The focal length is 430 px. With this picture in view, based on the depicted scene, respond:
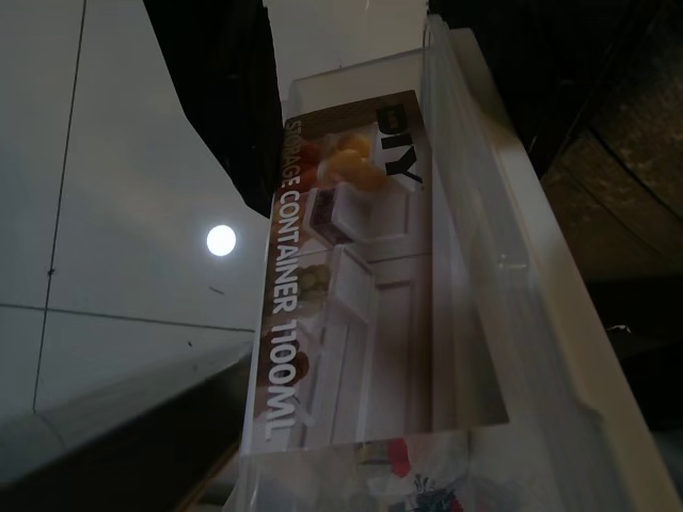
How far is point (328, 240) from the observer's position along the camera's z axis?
9.4 cm

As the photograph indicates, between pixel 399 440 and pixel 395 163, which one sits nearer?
pixel 399 440

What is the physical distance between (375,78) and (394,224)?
0.185 feet

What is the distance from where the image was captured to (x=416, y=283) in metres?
0.093

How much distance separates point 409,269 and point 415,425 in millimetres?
32

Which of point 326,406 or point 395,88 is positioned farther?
point 395,88

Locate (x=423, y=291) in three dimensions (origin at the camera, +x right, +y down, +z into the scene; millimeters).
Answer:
(17, 9, 92)

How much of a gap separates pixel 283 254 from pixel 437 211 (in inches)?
1.42

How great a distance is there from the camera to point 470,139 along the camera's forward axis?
0.086 m

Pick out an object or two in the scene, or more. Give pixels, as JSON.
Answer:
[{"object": "clear storage container", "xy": [363, 289]}]

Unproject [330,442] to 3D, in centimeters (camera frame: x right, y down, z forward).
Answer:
(-0.2, 3.4, 7.6)

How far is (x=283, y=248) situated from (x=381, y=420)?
0.040m

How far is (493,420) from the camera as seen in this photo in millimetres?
78

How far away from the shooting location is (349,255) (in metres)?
0.094

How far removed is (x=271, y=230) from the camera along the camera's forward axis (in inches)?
3.75

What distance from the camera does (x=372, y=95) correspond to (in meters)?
0.125

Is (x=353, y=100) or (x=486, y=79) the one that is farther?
(x=353, y=100)

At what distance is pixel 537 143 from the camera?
8.3 cm
